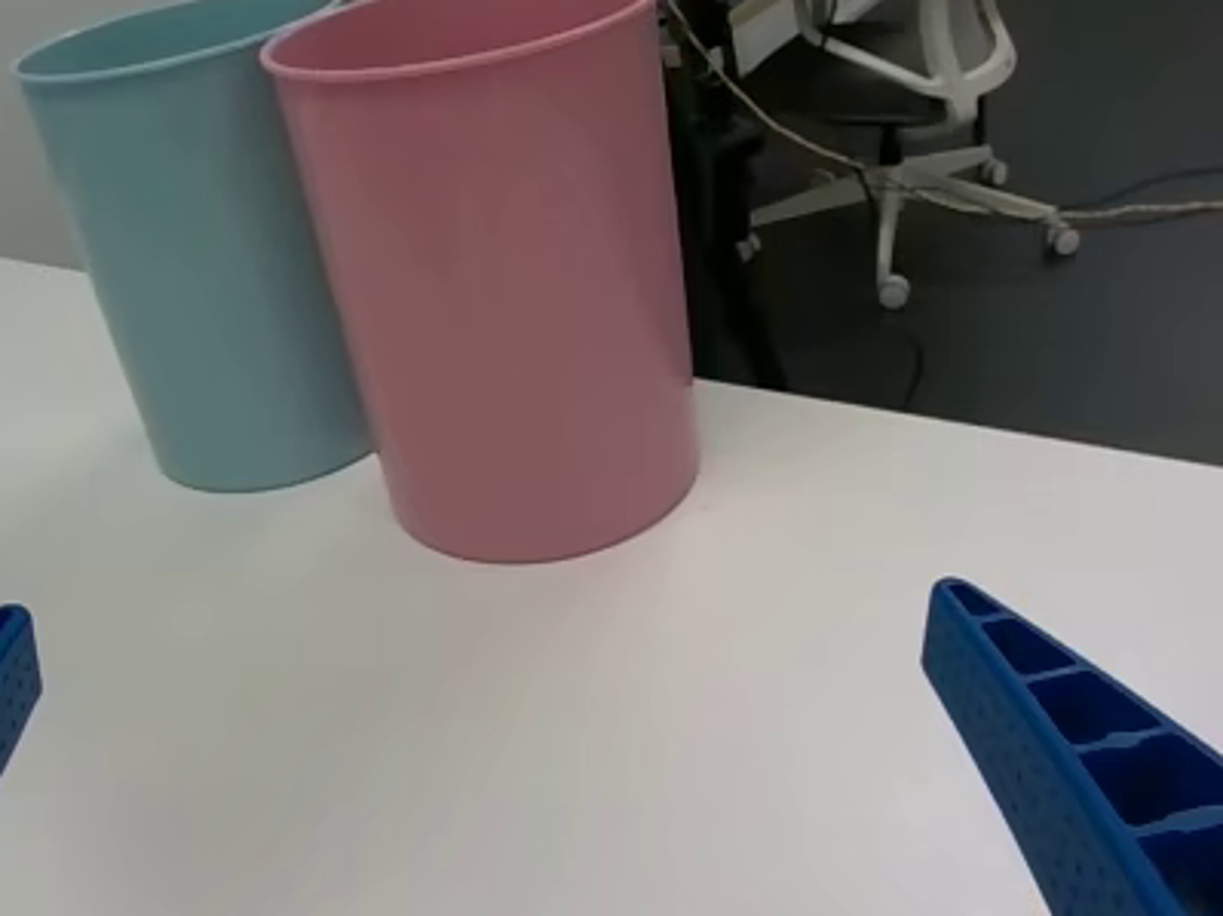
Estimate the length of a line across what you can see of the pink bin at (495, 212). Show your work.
True size ≈ 14.2 cm
Opposite edges: (332, 281), (677, 252)
Size in the image = √((677 − 332)² + (281 − 252)²) = 346 px
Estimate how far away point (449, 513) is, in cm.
51.7
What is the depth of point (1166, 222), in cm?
247.0
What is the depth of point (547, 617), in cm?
48.1
